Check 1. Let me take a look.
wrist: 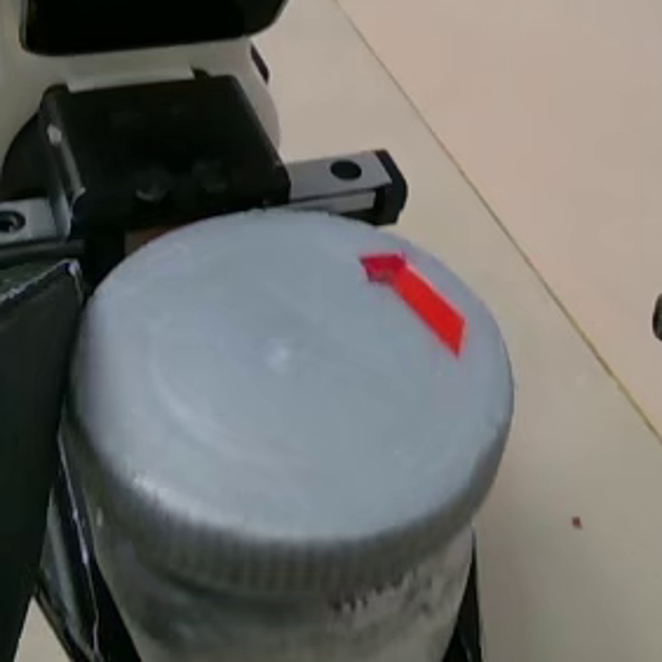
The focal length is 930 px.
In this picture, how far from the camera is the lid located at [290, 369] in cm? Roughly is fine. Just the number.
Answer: 10
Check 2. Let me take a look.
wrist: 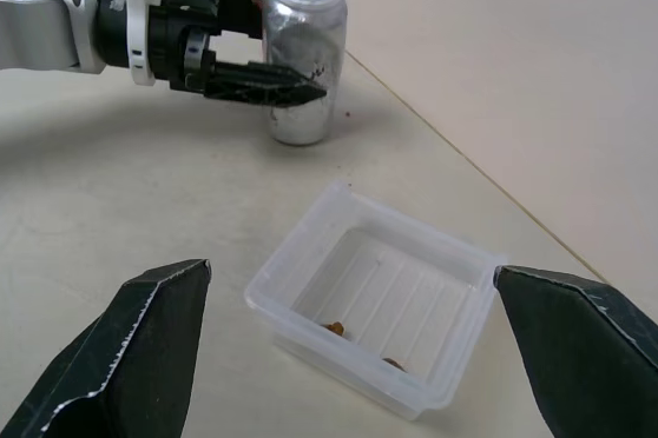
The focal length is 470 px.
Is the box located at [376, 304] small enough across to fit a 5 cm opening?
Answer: no
